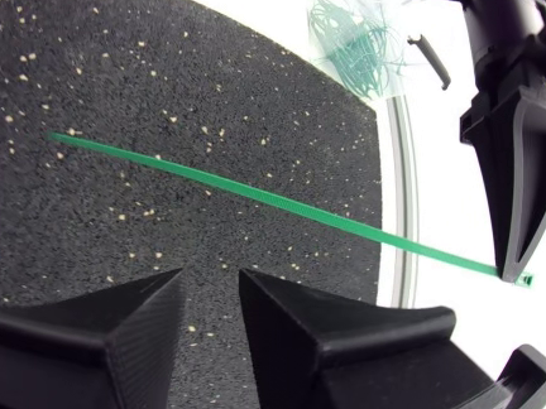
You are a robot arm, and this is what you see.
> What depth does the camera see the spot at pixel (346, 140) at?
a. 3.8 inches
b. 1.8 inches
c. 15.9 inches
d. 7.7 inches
c. 15.9 inches
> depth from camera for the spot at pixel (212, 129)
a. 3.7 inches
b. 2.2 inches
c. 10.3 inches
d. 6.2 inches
c. 10.3 inches
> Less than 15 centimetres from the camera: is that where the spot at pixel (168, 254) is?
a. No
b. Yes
a. No
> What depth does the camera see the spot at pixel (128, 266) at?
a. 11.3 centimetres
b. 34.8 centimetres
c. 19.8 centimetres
c. 19.8 centimetres
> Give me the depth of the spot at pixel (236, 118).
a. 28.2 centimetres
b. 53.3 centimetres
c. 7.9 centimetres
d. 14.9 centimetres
a. 28.2 centimetres
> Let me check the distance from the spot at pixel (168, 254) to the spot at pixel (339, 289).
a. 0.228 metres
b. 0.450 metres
a. 0.228 metres
